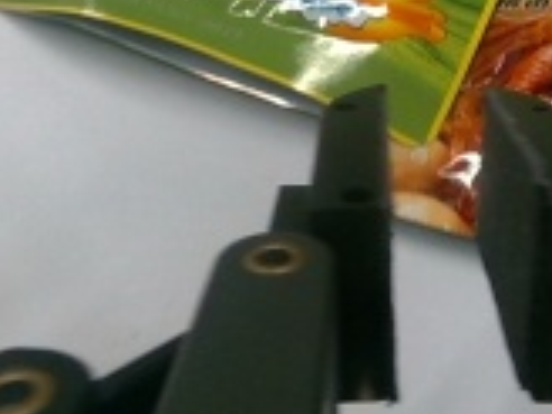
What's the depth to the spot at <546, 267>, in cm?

8.1

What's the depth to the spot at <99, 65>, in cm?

21.9

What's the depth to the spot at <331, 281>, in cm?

7.5

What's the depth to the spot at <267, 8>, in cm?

20.3

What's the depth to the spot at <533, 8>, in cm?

21.1

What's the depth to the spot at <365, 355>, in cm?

8.6

